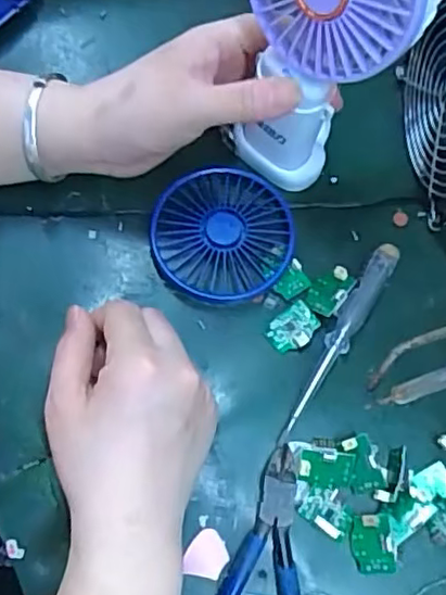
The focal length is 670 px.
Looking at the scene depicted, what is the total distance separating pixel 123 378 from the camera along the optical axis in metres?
0.318

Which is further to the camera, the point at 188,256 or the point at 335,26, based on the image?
the point at 188,256

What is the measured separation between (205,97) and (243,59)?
1.77 inches

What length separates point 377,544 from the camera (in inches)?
14.39

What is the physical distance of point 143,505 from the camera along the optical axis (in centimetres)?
31.3

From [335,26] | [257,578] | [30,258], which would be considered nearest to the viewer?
[335,26]

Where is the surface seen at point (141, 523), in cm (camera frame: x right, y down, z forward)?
(-3.8, 10.6, 31.2)

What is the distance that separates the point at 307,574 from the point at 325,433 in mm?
77

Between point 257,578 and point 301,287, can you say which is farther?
point 301,287

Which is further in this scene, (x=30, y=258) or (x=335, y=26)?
(x=30, y=258)

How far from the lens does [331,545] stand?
14.66 inches

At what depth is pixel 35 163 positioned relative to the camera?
38.0 cm

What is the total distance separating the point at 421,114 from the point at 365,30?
0.397 feet

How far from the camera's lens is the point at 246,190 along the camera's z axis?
16.79 inches

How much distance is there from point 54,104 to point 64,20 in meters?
0.133

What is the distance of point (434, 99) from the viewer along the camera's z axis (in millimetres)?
402

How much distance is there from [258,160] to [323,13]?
12.6 centimetres

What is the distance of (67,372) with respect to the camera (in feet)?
1.125

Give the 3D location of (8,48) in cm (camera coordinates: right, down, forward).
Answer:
(-15.0, -17.3, 46.1)

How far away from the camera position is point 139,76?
34.8 centimetres

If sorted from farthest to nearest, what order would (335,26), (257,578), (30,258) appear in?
(30,258) → (257,578) → (335,26)

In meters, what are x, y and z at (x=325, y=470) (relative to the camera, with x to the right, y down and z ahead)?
(0.057, 0.097, 0.377)

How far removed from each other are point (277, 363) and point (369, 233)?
105mm
